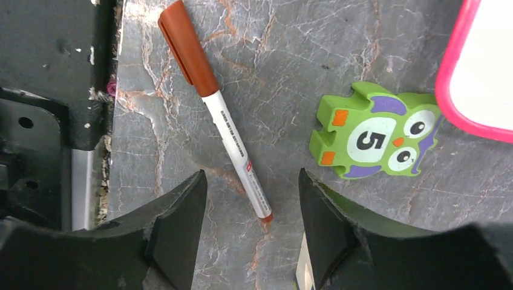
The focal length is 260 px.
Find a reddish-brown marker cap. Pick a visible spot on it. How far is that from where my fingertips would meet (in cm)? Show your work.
Where the fingertips would meet: pixel (252, 175), depth ≈ 15.0 cm
Reddish-brown marker cap: pixel (175, 24), depth ≈ 11.1 cm
Ahead = object depth - fingertip depth = 11.1 - 15.0 = -3.9 cm
Right of the fingertips ≈ -3.2 cm
Down from the fingertips ≈ -6.9 cm
Total distance = √(ahead² + right² + down²) = √((-3.9)² + (-3.2)² + (-6.9)²) = 8.5 cm
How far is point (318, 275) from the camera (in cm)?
9.9
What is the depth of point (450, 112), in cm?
12.3
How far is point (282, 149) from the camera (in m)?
0.162
